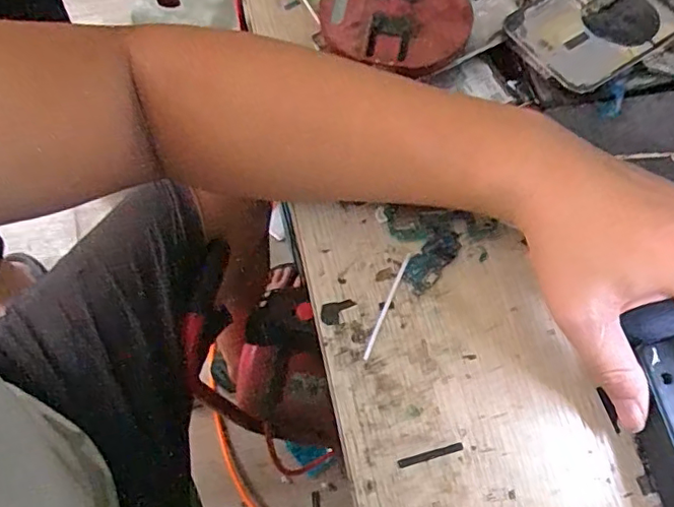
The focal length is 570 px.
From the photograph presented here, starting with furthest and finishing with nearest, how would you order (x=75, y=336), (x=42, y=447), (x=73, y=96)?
(x=75, y=336)
(x=42, y=447)
(x=73, y=96)

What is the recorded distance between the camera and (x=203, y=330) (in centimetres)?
61.7

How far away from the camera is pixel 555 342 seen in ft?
1.049

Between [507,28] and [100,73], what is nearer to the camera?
[100,73]

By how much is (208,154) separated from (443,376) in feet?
0.580

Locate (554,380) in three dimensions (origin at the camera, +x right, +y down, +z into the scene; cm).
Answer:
(12.5, 7.3, 31.1)

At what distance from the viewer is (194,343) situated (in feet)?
2.003

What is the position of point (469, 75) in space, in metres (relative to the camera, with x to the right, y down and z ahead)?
(0.088, -0.116, 0.381)

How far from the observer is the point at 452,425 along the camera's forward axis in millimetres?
303

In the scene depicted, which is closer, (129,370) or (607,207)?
(607,207)

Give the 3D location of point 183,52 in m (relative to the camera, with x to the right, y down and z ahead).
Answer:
(-0.083, -0.109, 0.332)

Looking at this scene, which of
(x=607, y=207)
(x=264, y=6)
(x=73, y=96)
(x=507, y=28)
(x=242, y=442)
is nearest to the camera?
(x=607, y=207)

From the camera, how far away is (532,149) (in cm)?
28.8

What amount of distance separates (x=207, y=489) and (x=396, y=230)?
2.597ft

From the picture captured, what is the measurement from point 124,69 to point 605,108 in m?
0.282

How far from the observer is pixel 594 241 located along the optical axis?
26.7 cm

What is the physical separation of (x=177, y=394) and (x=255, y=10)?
1.239 ft

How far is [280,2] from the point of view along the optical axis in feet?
1.387

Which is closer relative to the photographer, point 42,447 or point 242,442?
point 42,447

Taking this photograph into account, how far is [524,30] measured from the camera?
0.374 meters

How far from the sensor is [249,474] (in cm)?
97.9

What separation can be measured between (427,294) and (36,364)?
1.331ft

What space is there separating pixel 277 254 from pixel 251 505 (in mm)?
484
